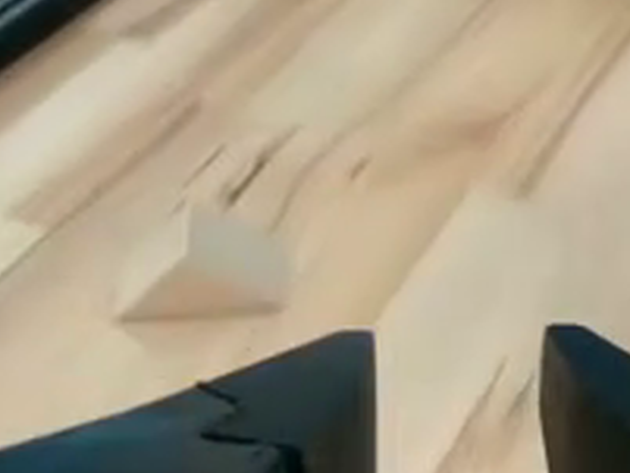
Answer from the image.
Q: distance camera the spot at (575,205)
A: around 0.367 meters
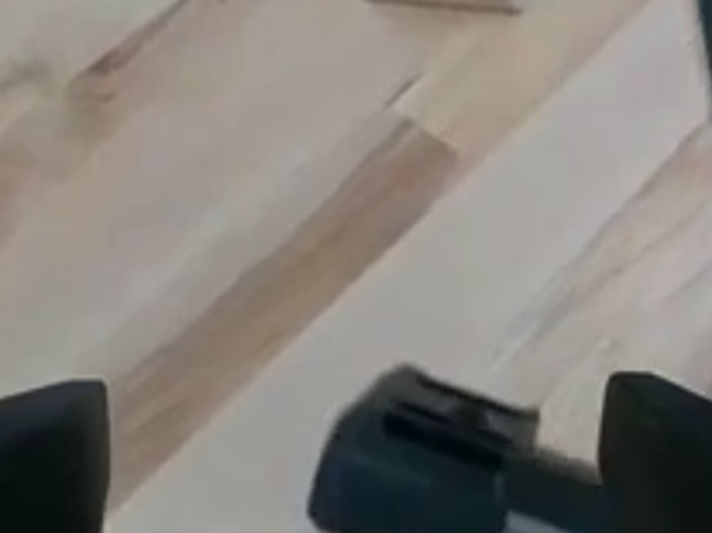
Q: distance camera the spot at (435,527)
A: around 0.190 meters
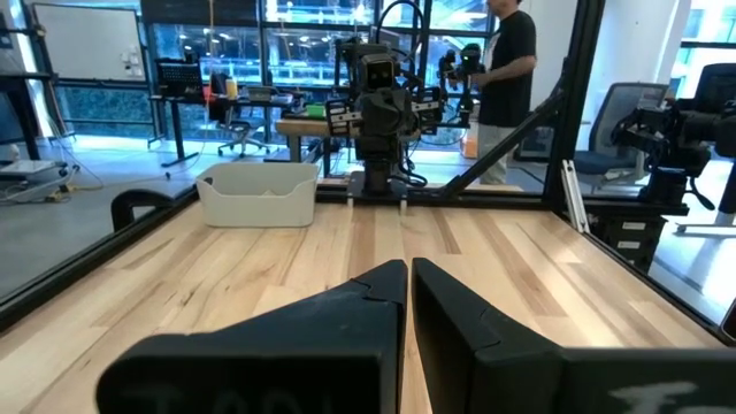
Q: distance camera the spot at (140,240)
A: around 0.559 meters
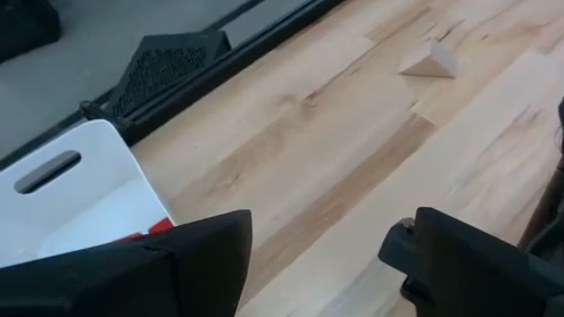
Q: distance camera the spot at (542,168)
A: around 0.302 meters
